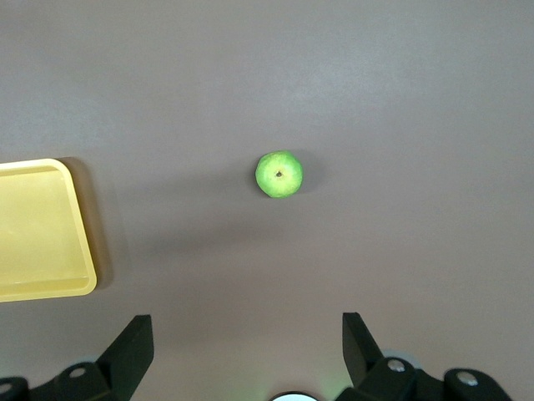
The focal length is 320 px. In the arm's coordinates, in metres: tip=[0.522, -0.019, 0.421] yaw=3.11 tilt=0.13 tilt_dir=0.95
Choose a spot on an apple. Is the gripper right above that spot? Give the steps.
Apple: pixel (279, 175)
Spot straight below the gripper: (276, 189)
Error right in the image: about 0.006 m
Error up in the image: about 0.023 m
Image right, in the arm's axes = (cos(yaw), sin(yaw)) = (cos(3.11), sin(3.11)) = (-1.000, 0.032)
Image up, in the arm's axes = (-sin(yaw), cos(yaw)) = (-0.032, -1.000)
Move = error right * image right + error up * image up = 0.006 * (-1.000, 0.032) + 0.023 * (-0.032, -1.000) = (-0.007, -0.023) m
Target = tip + move = (0.522, -0.019) + (-0.007, -0.023) = (0.515, -0.042) m
Distance to move = sqrt((-0.007)^2 + (-0.023)^2) = 0.024 m
Lined up (within 0.02 m)? 0.024 >= 0.02, so no
